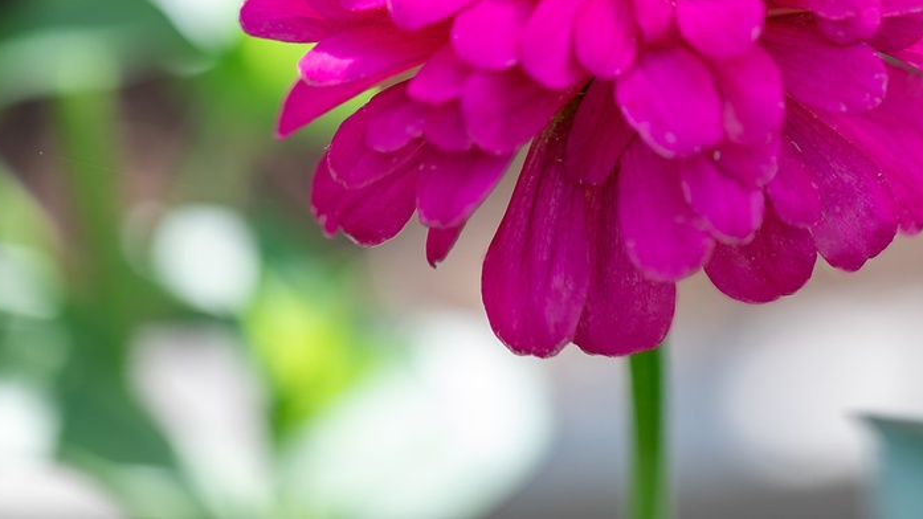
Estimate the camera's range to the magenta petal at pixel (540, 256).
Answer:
Approximately 21.0 centimetres
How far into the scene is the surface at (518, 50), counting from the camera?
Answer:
Approximately 20.2 centimetres
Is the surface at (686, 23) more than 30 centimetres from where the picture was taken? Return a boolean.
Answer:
False
